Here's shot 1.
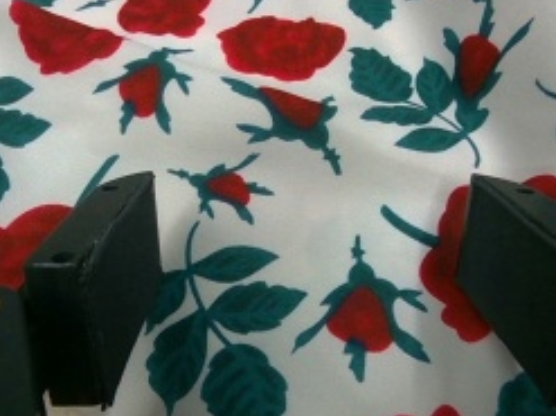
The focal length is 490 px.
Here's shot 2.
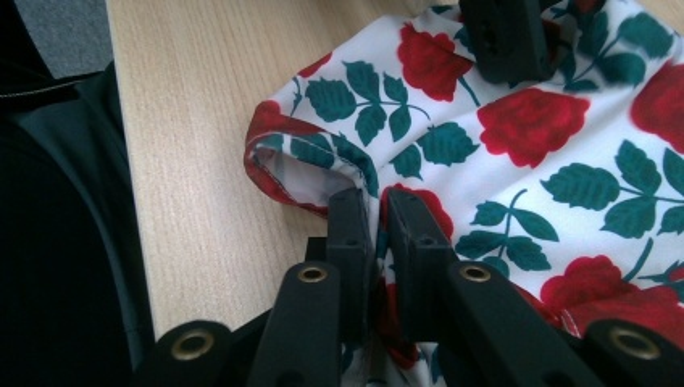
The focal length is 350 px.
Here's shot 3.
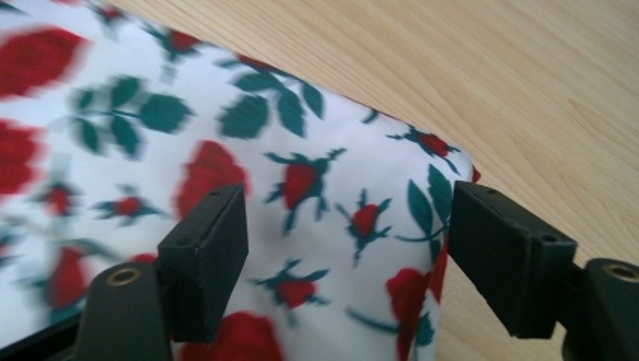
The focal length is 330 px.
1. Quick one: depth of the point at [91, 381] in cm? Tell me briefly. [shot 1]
7.4 centimeters.
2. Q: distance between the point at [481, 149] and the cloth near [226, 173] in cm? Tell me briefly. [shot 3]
About 12.5 centimeters, straight-line.
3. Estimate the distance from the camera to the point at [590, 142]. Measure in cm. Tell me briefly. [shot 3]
Roughly 18.6 centimeters from the viewpoint.
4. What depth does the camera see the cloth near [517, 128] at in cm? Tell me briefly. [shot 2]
The cloth near [517, 128] sits about 12.3 centimeters away.
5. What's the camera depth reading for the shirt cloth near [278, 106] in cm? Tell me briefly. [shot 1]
I'd say 12.7 centimeters.
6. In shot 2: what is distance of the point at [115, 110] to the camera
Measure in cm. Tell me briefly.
Its depth is about 19.8 centimeters.
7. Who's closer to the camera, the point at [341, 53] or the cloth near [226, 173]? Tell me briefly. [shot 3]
The cloth near [226, 173], it seems.
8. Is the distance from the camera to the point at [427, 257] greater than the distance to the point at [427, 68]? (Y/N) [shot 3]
N
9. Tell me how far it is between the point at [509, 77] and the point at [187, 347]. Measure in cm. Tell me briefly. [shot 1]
That's roughly 10.2 centimeters.
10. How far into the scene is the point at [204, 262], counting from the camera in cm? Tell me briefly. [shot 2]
11.2 centimeters or so.
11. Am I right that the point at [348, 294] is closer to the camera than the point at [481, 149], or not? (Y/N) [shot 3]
Y
